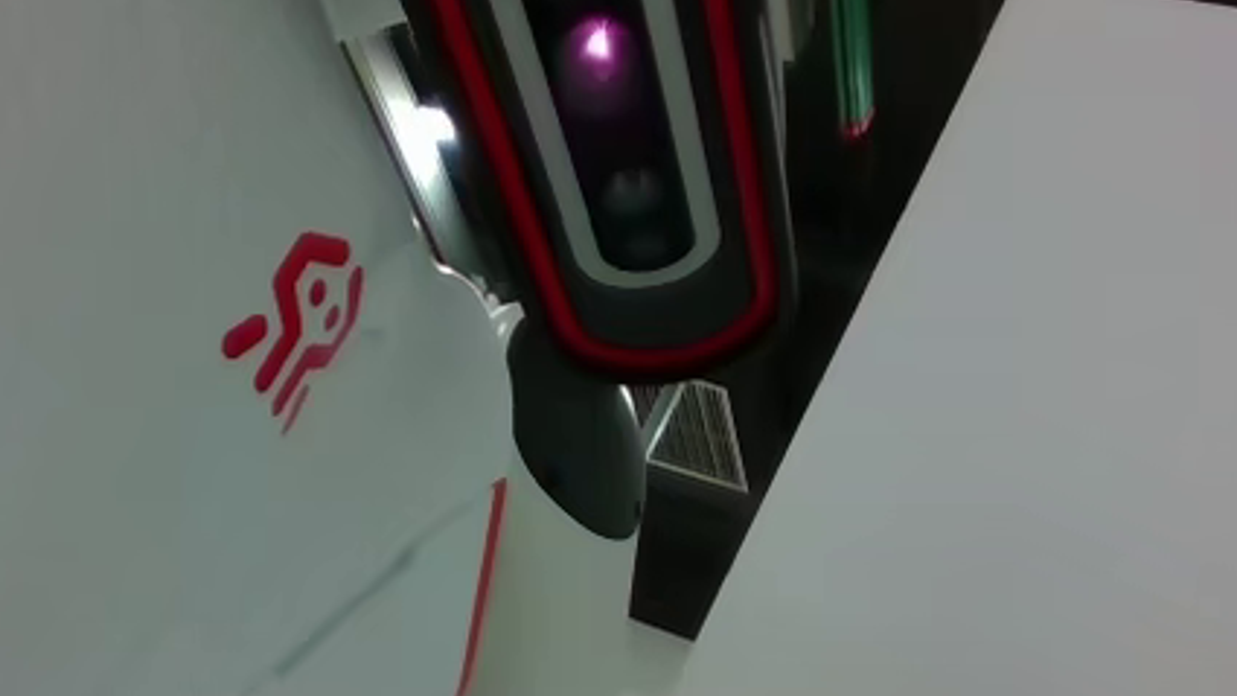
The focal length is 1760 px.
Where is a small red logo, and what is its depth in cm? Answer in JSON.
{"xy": [315, 283], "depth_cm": 26.9}
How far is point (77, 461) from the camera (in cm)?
24.4
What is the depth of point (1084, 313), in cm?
89.4
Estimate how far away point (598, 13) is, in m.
0.249
